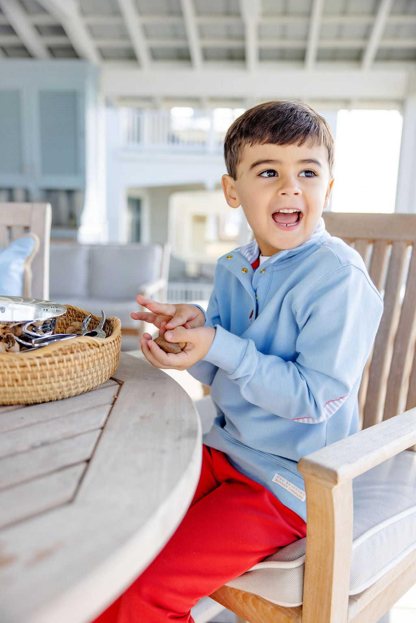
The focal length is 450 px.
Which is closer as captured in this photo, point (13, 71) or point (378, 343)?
point (378, 343)

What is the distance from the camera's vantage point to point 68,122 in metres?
4.96

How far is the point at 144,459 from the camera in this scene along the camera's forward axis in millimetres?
458

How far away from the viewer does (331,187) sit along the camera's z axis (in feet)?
3.09

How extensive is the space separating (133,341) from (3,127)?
126 inches

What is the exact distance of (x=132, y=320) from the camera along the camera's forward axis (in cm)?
313

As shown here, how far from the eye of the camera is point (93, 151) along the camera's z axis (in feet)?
16.9

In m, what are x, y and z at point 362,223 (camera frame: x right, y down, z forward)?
(0.39, -0.23, 1.15)

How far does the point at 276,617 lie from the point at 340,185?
6.79 m

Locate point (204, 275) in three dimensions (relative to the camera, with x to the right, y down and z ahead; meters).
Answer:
(-0.08, -0.79, 9.85)

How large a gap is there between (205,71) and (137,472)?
5277 mm

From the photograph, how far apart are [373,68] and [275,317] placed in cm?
491

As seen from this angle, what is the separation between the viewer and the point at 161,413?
1.86ft

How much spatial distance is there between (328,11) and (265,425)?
4790mm

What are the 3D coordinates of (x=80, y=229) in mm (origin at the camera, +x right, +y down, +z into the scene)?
(-1406, -902, 4984)

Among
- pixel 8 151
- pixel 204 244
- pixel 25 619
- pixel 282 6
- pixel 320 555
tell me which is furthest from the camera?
pixel 204 244

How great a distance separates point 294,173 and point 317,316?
0.27m

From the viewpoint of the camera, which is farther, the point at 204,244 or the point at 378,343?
the point at 204,244

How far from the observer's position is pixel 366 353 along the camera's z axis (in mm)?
765

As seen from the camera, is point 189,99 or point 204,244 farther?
point 204,244

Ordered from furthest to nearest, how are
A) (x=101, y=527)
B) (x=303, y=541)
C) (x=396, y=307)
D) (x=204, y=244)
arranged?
1. (x=204, y=244)
2. (x=396, y=307)
3. (x=303, y=541)
4. (x=101, y=527)

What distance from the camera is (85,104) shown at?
16.1 feet

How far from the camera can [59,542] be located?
343 millimetres
